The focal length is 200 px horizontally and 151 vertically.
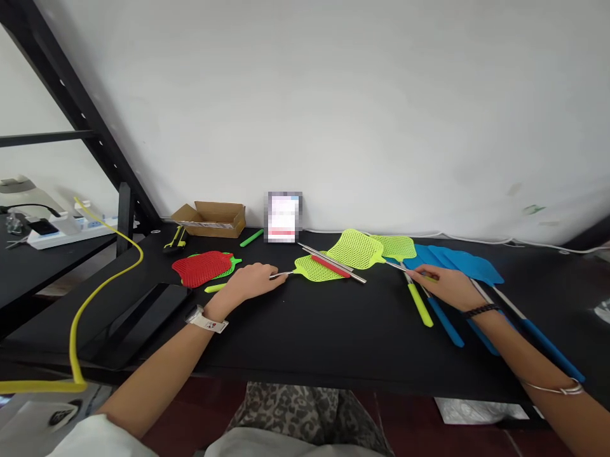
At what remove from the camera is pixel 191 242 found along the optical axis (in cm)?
50.1

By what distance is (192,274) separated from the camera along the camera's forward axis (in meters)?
0.39

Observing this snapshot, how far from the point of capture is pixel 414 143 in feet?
1.44

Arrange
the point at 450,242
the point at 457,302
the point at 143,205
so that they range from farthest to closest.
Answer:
the point at 450,242 → the point at 143,205 → the point at 457,302

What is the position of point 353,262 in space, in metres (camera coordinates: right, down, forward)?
(0.099, 0.094, 0.426)

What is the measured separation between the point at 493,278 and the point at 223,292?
531 millimetres

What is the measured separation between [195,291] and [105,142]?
0.43 meters

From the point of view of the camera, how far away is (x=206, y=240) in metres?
0.51

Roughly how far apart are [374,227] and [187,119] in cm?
53.8

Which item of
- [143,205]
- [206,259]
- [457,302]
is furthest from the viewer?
[143,205]

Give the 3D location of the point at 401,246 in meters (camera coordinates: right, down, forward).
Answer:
(0.233, 0.059, 0.504)

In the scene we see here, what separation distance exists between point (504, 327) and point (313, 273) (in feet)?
0.92

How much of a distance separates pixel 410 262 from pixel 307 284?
0.792 feet

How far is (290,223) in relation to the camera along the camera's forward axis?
20.52 inches

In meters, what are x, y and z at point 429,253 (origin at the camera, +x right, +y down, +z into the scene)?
(0.291, 0.078, 0.488)

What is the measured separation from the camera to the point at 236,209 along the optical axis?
539 mm

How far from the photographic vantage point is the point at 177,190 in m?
0.50

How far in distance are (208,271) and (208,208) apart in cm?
24.2

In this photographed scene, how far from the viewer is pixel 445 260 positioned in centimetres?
46.5

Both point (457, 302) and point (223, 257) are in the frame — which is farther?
point (223, 257)

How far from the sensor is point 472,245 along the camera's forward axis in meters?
0.60

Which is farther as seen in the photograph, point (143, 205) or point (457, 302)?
point (143, 205)

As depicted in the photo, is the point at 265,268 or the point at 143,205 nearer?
the point at 265,268
